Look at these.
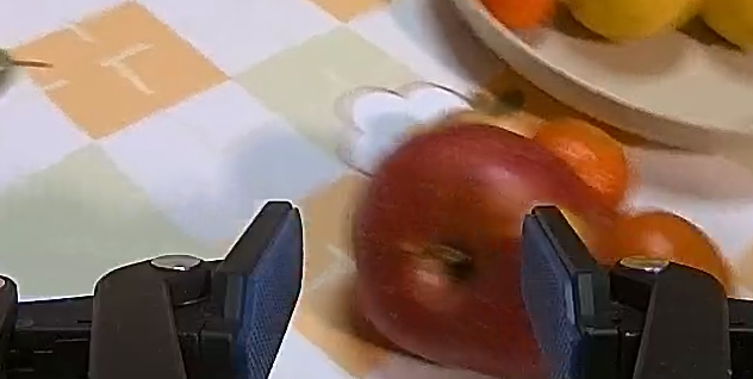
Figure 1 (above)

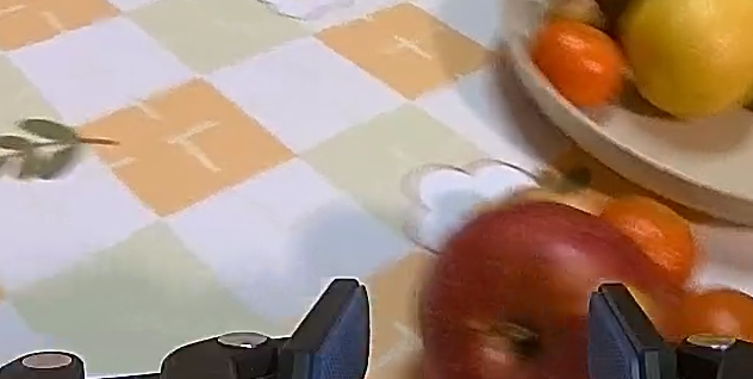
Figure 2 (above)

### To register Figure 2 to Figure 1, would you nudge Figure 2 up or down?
up

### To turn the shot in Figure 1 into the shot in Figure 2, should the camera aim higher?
yes

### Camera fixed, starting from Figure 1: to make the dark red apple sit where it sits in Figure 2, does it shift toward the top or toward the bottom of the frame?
toward the bottom

